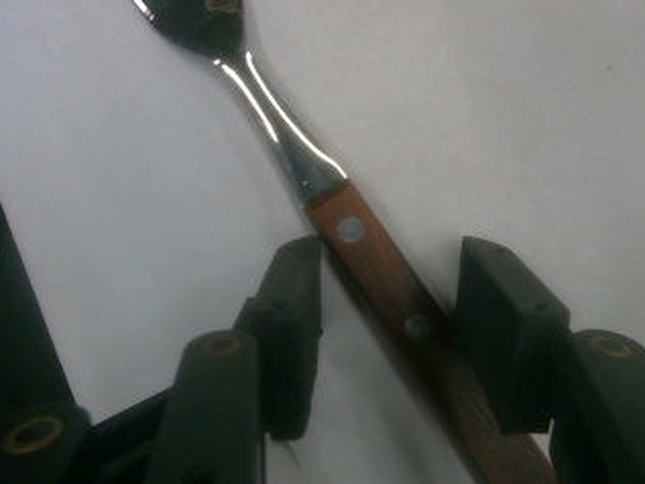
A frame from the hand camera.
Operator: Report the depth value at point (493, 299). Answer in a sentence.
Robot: Seen from the camera, point (493, 299) lies at a depth of 76 millimeters.
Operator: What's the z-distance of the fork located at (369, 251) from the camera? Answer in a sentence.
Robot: The fork located at (369, 251) sits 107 millimeters from the camera.
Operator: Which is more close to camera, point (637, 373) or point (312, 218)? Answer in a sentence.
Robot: Weighing point (637, 373) against point (312, 218) for camera distance, the nearer is point (637, 373).
